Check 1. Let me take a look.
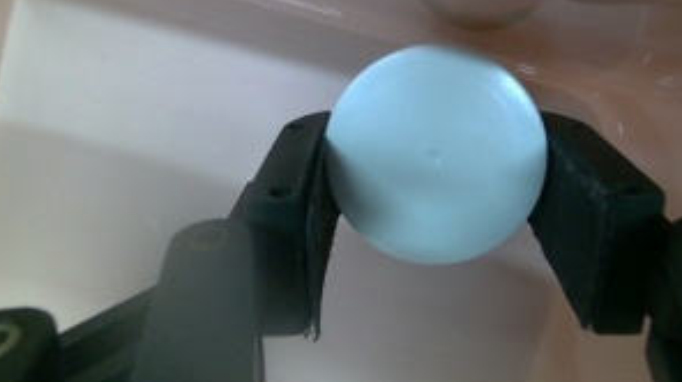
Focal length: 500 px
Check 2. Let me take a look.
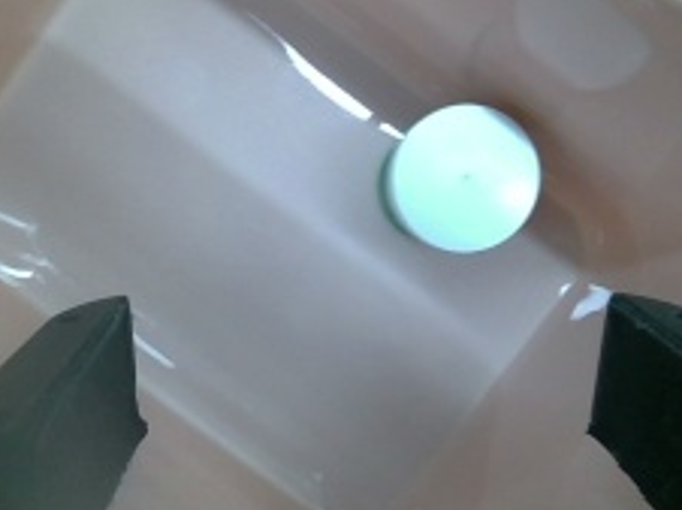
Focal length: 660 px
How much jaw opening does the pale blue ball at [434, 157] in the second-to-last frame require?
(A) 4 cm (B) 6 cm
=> (A) 4 cm
